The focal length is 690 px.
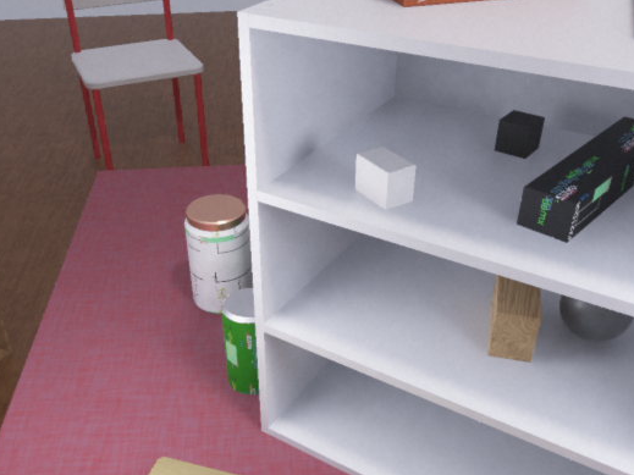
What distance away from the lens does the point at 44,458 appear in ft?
2.463

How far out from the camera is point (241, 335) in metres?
0.787

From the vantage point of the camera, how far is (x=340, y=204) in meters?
0.600

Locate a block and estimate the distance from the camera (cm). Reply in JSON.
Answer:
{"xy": [514, 319], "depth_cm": 63.5}

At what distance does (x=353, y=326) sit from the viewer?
699mm

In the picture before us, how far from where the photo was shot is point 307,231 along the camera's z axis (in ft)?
2.386

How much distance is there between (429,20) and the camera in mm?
519

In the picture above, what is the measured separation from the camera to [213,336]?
3.073ft

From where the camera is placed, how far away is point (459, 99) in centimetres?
78.1
